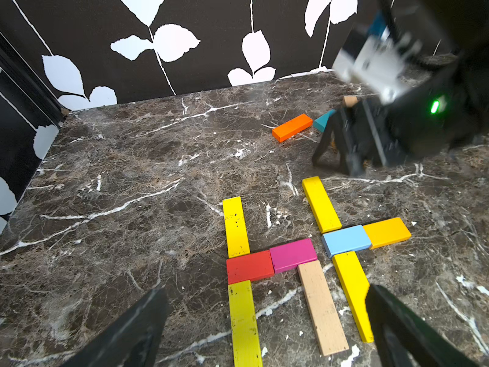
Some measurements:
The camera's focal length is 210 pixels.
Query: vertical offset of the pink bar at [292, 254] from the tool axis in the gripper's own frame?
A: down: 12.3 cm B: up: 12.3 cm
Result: A
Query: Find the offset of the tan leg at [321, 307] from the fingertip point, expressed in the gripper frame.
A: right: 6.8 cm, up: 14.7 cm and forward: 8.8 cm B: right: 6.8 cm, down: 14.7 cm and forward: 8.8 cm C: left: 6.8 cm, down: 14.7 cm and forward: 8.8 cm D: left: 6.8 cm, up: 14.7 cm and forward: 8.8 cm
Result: B
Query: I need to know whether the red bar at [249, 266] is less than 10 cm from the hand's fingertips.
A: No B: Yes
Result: A
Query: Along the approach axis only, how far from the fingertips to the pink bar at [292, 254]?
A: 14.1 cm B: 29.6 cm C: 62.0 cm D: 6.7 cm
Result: A
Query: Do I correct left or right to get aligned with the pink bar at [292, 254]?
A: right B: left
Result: A
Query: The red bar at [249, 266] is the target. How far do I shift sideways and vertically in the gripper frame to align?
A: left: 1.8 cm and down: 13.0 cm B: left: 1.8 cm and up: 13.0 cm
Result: A
